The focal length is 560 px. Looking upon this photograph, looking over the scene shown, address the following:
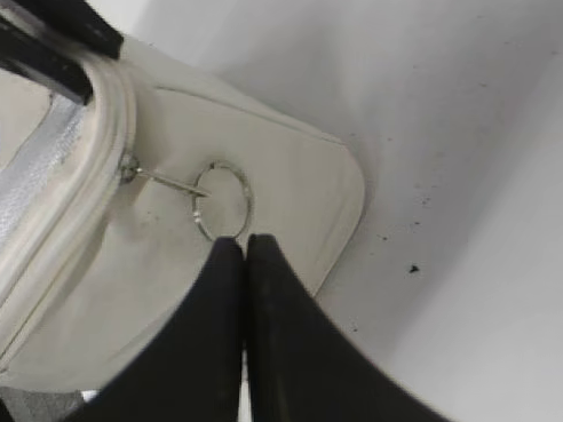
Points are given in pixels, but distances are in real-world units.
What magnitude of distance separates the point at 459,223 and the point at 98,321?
5.39 inches

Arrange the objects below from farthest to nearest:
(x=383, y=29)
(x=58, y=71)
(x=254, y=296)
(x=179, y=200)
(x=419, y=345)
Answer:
1. (x=383, y=29)
2. (x=419, y=345)
3. (x=179, y=200)
4. (x=58, y=71)
5. (x=254, y=296)

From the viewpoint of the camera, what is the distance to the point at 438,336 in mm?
218

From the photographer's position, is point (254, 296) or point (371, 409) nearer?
point (371, 409)

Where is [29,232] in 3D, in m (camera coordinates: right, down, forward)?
(-0.074, 0.006, 0.164)

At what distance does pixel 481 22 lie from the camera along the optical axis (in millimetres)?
231

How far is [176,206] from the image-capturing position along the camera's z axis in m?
0.178

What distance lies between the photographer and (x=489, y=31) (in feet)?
0.749

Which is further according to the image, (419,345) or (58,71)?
(419,345)

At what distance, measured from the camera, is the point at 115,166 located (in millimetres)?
156

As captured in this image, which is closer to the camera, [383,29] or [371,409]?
[371,409]

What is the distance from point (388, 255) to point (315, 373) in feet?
0.553

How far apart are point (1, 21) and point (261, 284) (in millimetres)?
100

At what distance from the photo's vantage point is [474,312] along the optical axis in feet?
0.693

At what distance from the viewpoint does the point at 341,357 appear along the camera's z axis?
0.256ft

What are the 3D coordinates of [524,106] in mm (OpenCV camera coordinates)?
(90, -39, 214)

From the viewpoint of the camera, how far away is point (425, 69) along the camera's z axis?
0.244m

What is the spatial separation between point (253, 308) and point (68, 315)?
10.6cm

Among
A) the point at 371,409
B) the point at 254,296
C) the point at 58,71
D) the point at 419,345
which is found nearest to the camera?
the point at 371,409

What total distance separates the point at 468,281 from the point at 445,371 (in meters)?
0.033

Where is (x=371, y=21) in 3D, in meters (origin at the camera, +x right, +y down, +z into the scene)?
(0.043, -0.091, 0.268)

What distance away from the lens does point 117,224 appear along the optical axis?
16.9cm

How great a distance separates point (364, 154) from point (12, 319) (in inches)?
6.20
